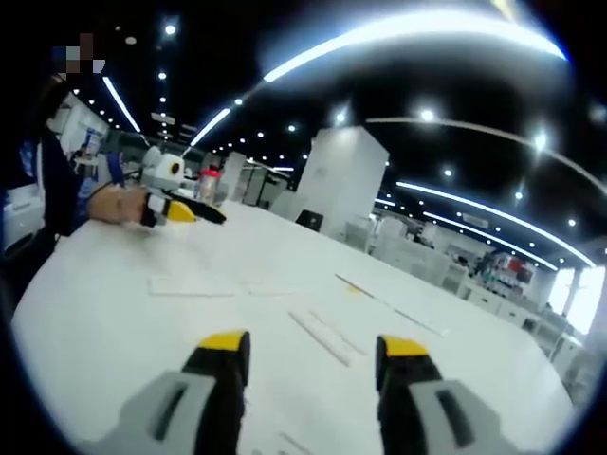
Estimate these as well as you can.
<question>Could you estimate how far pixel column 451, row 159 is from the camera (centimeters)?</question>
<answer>285.7 centimeters</answer>
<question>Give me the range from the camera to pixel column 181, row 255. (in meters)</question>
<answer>0.286 meters</answer>
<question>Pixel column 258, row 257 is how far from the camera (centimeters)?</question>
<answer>41.3 centimeters</answer>
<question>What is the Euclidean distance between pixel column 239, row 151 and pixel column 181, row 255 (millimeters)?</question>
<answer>6484 millimeters</answer>
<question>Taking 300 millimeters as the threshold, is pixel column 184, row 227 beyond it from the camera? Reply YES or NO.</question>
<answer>YES</answer>
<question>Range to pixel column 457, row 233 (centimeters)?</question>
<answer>428.5 centimeters</answer>
